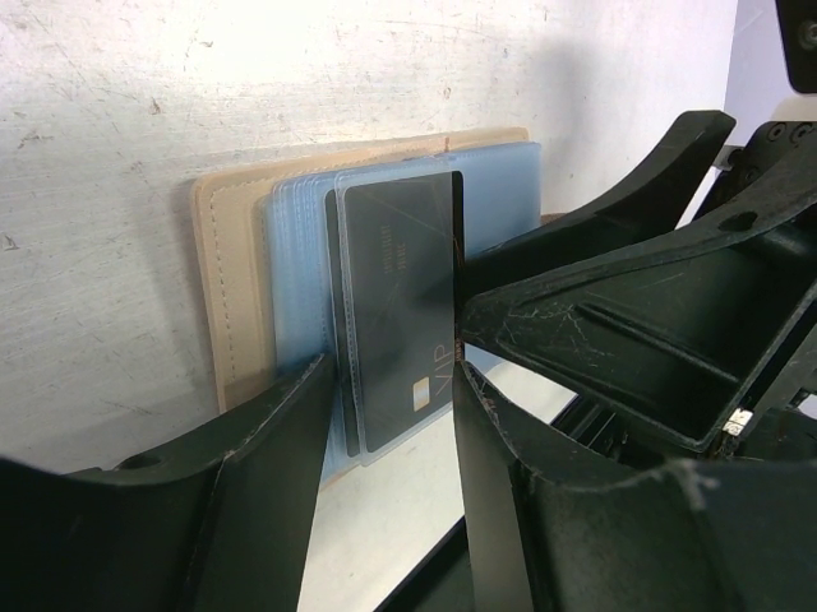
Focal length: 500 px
Q: What distance lies between the grey credit card located at <398, 298> and the tips of the gripper (cm)? Number only.
A: 2.4
